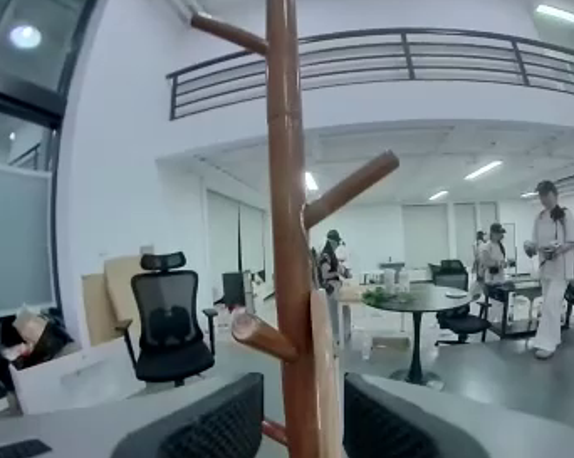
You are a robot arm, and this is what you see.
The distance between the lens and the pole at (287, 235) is 0.7 feet.
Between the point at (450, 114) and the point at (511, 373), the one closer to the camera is the point at (511, 373).
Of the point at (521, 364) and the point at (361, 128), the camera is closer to the point at (521, 364).
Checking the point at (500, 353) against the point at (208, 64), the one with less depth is the point at (500, 353).
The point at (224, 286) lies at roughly 15.5 feet from the camera.
